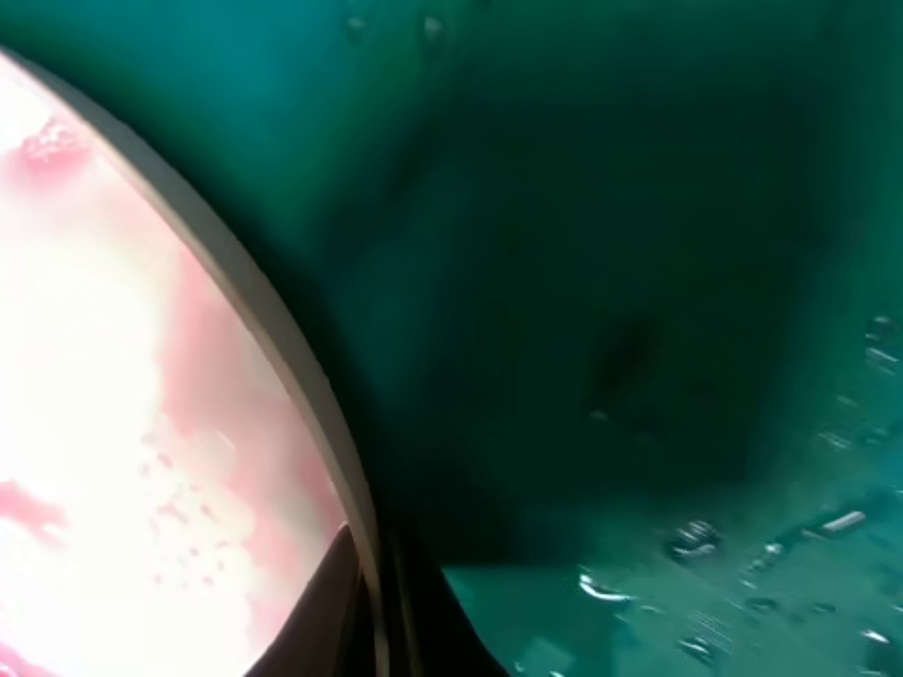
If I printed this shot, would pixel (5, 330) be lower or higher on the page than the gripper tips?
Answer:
higher
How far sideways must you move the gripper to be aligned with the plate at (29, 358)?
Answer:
65 millimetres to the left
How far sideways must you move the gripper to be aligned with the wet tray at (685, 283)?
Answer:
36 millimetres to the right
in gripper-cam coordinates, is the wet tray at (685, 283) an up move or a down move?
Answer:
up
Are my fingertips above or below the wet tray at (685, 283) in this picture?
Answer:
below
